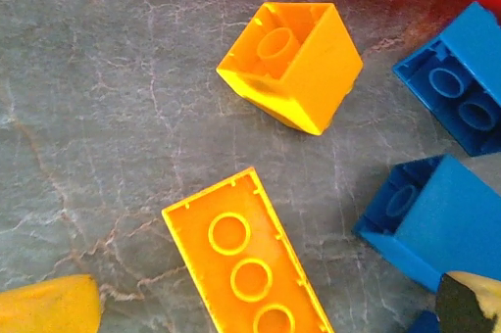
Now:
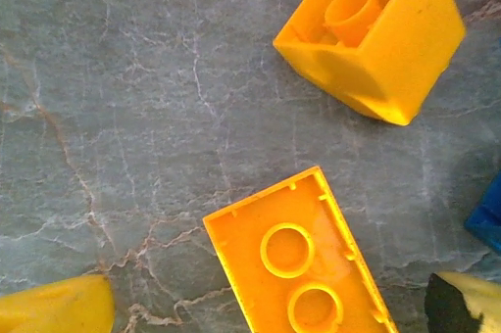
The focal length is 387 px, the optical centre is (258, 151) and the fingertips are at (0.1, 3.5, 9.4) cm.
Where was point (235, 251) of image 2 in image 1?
[188, 236]
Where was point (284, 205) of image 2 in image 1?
[227, 198]
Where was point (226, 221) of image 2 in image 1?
[181, 213]
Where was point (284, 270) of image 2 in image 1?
[227, 249]
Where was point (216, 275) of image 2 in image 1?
[172, 257]
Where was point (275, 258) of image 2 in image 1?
[220, 240]
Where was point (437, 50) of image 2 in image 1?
[341, 79]
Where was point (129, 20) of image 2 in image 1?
[94, 45]
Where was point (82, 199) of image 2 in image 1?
[55, 198]
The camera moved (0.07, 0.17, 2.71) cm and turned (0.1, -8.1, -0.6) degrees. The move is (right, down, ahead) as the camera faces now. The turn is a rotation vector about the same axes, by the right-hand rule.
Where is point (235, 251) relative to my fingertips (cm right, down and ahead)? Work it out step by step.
In image 1: (188, 236)
Lens distortion: small
Corrected for the turn = (188, 236) rotated by (-0.1, 8.1, 0.6) degrees = (243, 235)
Parallax in y = 235 - 251 = -16 px
Pixels from centre = 235 - 151 = 84 px
Depth = (focal length * move down - pixels from centre * move ahead) / parallax = (387 * 0.17 - 84 * 2.71) / (-16) = (65.79 - 227.64) / (-16) = -161.85 / (-16) = 10.1 cm
Right of the camera = (x - centre x) * depth / focal length = (235 - 258) * 10.1 / 387 = -0.6 cm
Down from the camera = (y - centre y) * depth / focal length = (251 - 151) * 10.1 / 387 = 2.6 cm
From the fingertips = (right, down, depth) - fingertips = (-0.6, 2.6, 10.1) - (0.1, 3.5, 9.4) = (-0.7, -0.9, 0.7) cm
Would the fingertips close on that exact spot? maybe
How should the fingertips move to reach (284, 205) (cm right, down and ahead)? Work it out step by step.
In image 1: (227, 198)
Lens distortion: small
Corrected for the turn = (227, 198) rotated by (-0.1, 8.1, 0.6) degrees = (281, 199)
Parallax in y = 199 - 205 = -6 px, too small to triangulate
Depth by eye ≈ 9.7 cm
Right of the camera = (x - centre x) * depth / focal length = (284 - 258) * 9.7 / 387 = 0.7 cm
Down from the camera = (y - centre y) * depth / focal length = (205 - 151) * 9.7 / 387 = 1.4 cm
From the fingertips = (right, down, depth) - fingertips = (0.7, 1.4, 9.7) - (0.1, 3.5, 9.4) = (0.6, -2.1, 0.3) cm
Would the fingertips close on that exact spot? maybe
